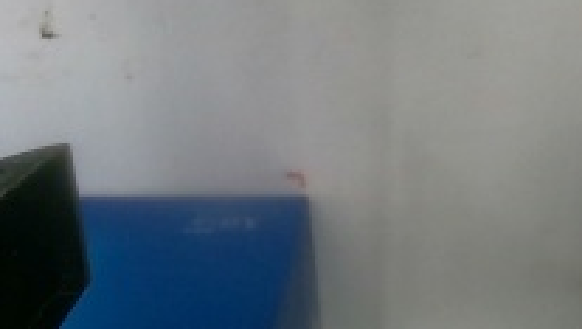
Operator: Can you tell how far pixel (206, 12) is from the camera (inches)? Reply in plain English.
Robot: 10.9 inches, roughly.
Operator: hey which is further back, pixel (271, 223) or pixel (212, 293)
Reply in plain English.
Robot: Pixel (271, 223) is further.
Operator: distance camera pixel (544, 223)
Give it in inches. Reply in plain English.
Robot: Estimated at 11.6 inches.
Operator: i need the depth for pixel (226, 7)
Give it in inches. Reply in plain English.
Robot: Roughly 10.8 inches from the viewpoint.
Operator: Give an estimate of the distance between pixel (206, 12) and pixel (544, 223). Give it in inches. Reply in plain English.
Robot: That's roughly 7.5 inches.
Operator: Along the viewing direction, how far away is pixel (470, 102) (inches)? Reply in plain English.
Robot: 10.9 inches or so.
